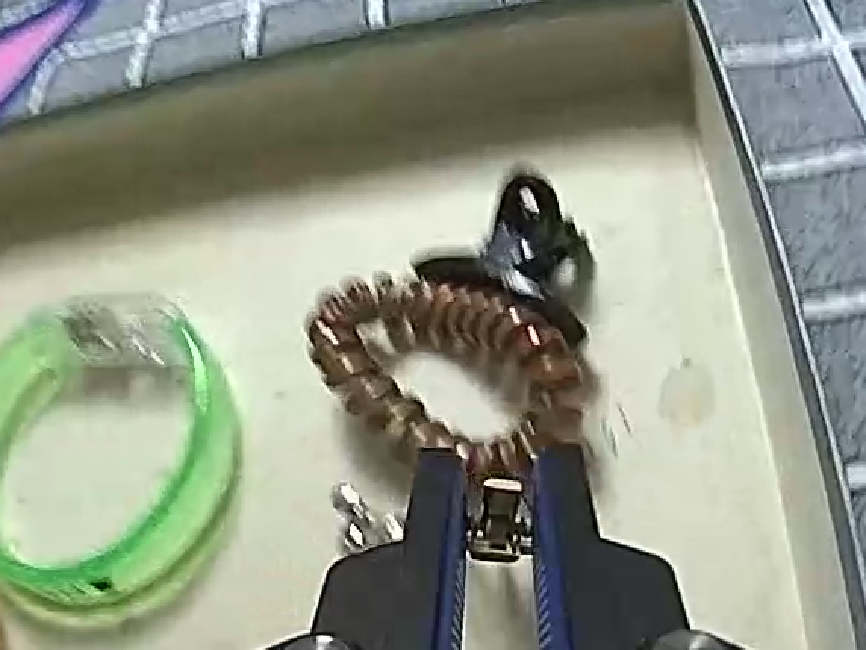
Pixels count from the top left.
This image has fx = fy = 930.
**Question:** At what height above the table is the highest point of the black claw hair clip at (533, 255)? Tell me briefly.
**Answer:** The top of the black claw hair clip at (533, 255) is 2.6 cm above the table.

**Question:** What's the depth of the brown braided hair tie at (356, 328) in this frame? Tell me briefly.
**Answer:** The brown braided hair tie at (356, 328) appears at a camera distance of 19.2 cm.

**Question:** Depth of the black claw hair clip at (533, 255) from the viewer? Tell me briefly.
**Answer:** Along the camera's viewing axis, the black claw hair clip at (533, 255) is 19.1 cm out.

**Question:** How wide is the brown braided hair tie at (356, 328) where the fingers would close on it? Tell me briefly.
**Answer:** The brown braided hair tie at (356, 328) has a width of 3.5 cm.

